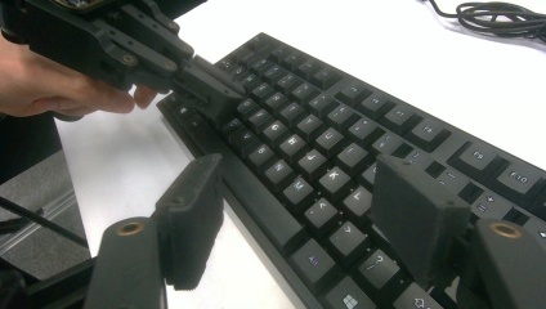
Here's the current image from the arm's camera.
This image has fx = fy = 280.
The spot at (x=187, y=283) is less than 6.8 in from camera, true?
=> yes
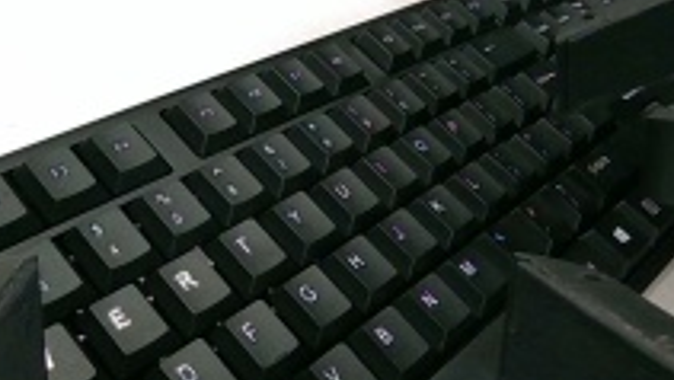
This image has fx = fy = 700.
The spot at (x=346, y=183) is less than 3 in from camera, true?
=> no
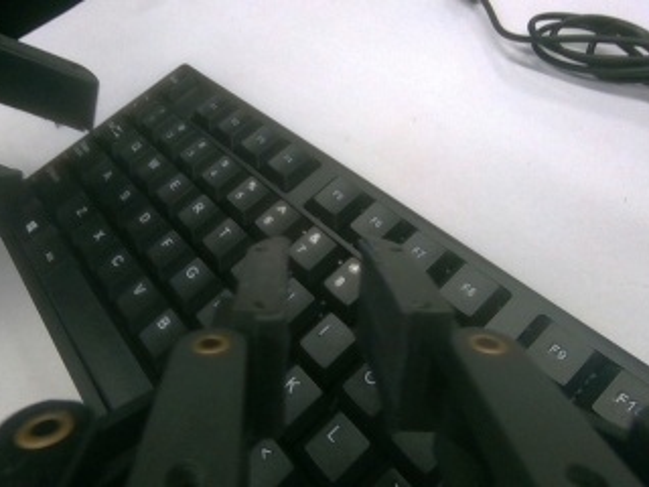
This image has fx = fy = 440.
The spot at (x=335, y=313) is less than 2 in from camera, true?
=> no
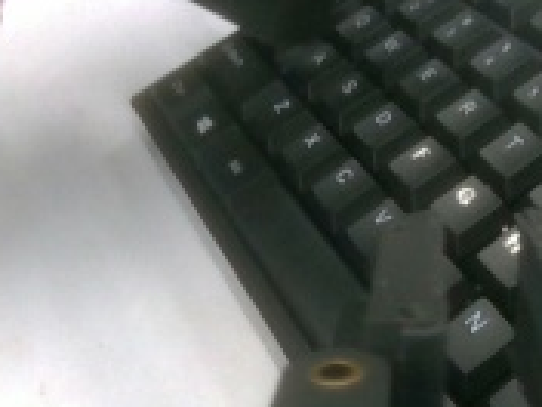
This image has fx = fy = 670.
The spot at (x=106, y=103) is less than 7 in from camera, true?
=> no
